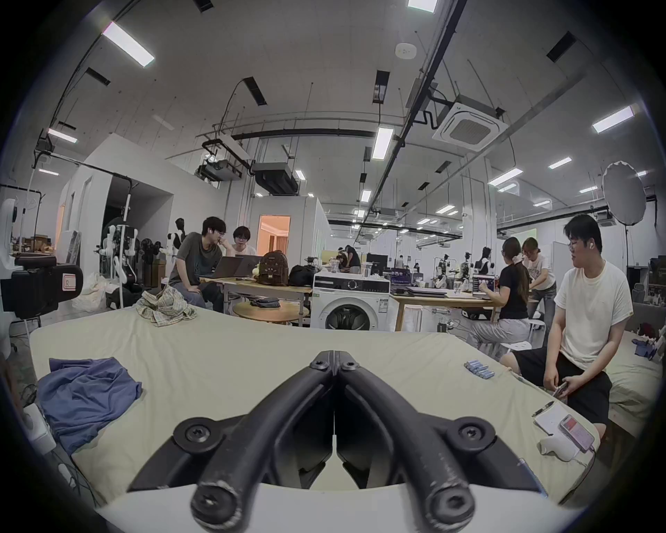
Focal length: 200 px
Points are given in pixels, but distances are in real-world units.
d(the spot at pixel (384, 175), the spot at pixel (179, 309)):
19.3 ft.
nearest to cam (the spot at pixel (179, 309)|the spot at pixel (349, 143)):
The spot at pixel (179, 309).
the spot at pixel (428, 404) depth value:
1.4 ft.
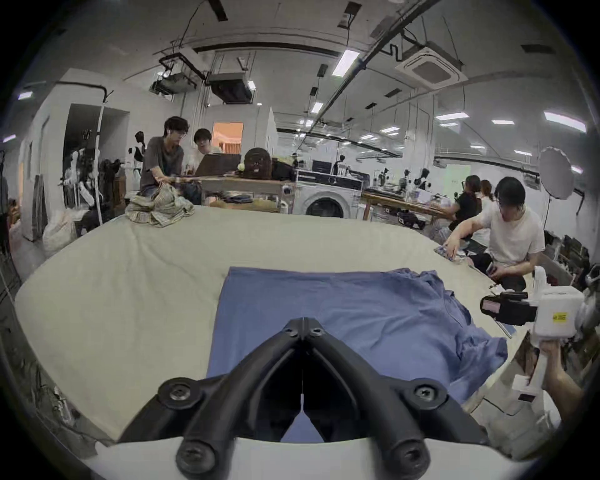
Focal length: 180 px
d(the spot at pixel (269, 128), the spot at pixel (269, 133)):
0.8 ft.
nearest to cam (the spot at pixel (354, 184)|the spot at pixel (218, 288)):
The spot at pixel (218, 288).
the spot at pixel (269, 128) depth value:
18.3 ft.
